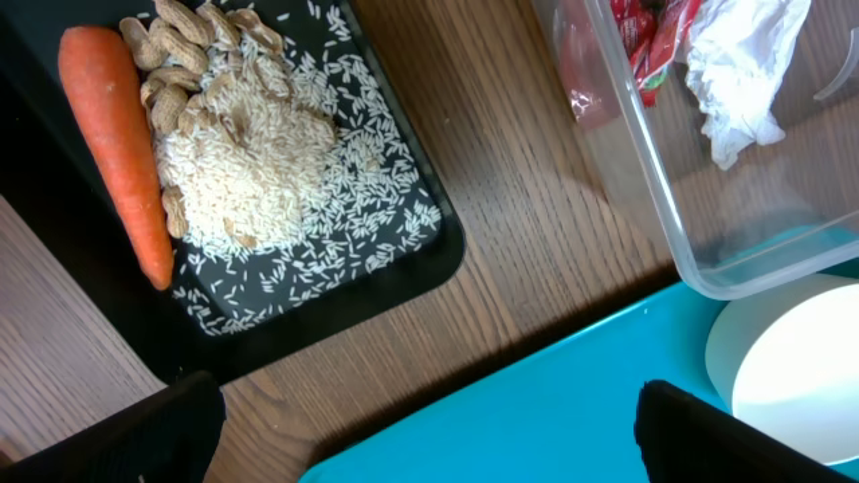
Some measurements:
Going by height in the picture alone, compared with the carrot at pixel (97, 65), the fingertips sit lower.
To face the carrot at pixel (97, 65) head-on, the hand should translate 15.2 cm left and 5.8 cm up.
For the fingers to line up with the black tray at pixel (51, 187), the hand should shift 19.7 cm left.
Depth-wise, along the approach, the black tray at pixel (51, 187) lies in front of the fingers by 14.3 cm.
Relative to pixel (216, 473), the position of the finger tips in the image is higher.
